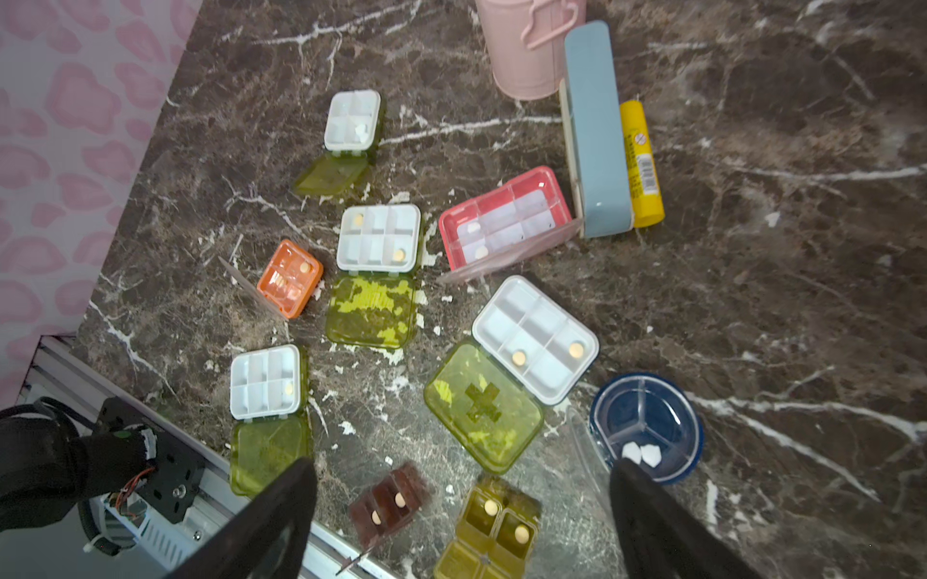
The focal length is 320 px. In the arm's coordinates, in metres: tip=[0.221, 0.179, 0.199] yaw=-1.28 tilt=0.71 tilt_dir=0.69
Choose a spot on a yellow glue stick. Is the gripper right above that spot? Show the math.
Yellow glue stick: at (642, 172)
Spot straight below the gripper: (533, 396)
Gap right in the picture ≈ 0.093 m
Gap up in the picture ≈ 0.168 m
Picture right, in the arm's axes = (cos(yaw), sin(yaw)) = (cos(-1.28), sin(-1.28)) = (0.287, -0.958)
Picture up, in the arm's axes = (-sin(yaw), cos(yaw)) = (0.958, 0.287)
Move = gap right × picture right + gap up × picture up = 0.093 × (0.287, -0.958) + 0.168 × (0.958, 0.287) = (0.188, -0.041) m
Goal = tip + move = (0.221, 0.179) + (0.188, -0.041) = (0.409, 0.138) m
Distance to move = √(0.188² + (-0.041)²) = 0.192 m
Lined up (within 0.02 m)? 0.192 ≥ 0.02, so no
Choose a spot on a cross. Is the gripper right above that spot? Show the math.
Cross: at (484, 408)
Spot straight below the gripper: (533, 396)
Gap right in the picture ≈ -0.043 m
Gap up in the picture ≈ -0.012 m
Picture right, in the arm's axes = (cos(yaw), sin(yaw)) = (cos(-1.28), sin(-1.28)) = (0.287, -0.958)
Picture up, in the arm's axes = (-sin(yaw), cos(yaw)) = (0.958, 0.287)
Move = gap right × picture right + gap up × picture up = -0.043 × (0.287, -0.958) + (-0.012) × (0.958, 0.287) = (-0.024, 0.038) m
Goal = tip + move = (0.221, 0.179) + (-0.024, 0.038) = (0.197, 0.217) m
Distance to move = √((-0.024)² + 0.038²) = 0.045 m
Lined up (within 0.02 m)? 0.045 ≥ 0.02, so no
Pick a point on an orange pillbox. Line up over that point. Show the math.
Orange pillbox: at (291, 276)
Spot straight below the gripper: (533, 396)
Gap right in the picture ≈ -0.263 m
Gap up in the picture ≈ 0.112 m
Picture right, in the arm's axes = (cos(yaw), sin(yaw)) = (cos(-1.28), sin(-1.28)) = (0.287, -0.958)
Picture up, in the arm's axes = (-sin(yaw), cos(yaw)) = (0.958, 0.287)
Move = gap right × picture right + gap up × picture up = -0.263 × (0.287, -0.958) + 0.112 × (0.958, 0.287) = (0.032, 0.284) m
Goal = tip + move = (0.221, 0.179) + (0.032, 0.284) = (0.253, 0.463) m
Distance to move = √(0.032² + 0.284²) = 0.286 m
Lined up already (within 0.02 m)? 0.286 ≥ 0.02, so no
